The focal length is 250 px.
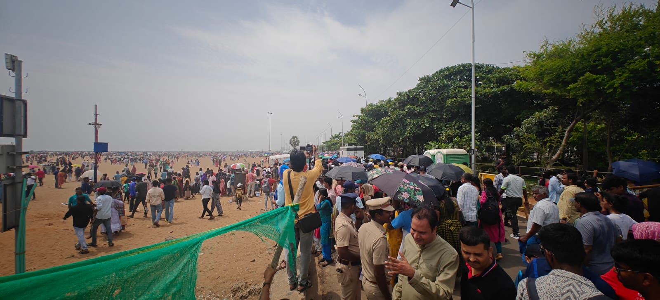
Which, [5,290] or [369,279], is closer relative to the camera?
[5,290]

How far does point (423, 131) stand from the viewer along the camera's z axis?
21812 millimetres

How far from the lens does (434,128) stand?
68.3 feet

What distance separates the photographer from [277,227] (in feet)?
8.78

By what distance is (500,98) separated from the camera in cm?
1842

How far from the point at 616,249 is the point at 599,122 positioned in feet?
54.2

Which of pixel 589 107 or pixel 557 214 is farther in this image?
pixel 589 107

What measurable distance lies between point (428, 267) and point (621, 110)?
1615 cm

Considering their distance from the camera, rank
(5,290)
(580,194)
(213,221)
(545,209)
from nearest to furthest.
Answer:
(5,290), (580,194), (545,209), (213,221)

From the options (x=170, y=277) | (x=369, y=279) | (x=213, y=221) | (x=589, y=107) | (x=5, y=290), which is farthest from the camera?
(x=589, y=107)

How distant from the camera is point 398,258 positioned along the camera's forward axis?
6.93 feet

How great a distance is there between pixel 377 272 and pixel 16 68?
5354 mm

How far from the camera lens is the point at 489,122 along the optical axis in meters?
19.1

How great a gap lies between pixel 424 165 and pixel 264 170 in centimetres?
1206

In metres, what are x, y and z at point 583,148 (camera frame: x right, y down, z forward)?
(13.39, -0.07, 13.34)

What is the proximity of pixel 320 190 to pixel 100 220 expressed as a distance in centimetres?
674

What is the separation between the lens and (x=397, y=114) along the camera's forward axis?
2417 cm

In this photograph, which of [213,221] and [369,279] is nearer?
[369,279]

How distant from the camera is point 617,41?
10156 millimetres

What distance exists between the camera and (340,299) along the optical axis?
12.4ft

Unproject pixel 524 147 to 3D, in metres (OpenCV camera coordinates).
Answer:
(11.47, -0.12, 14.91)

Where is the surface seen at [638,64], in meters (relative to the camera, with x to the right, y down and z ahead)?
(11.18, -3.08, 9.17)

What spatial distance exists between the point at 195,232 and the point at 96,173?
36.3ft
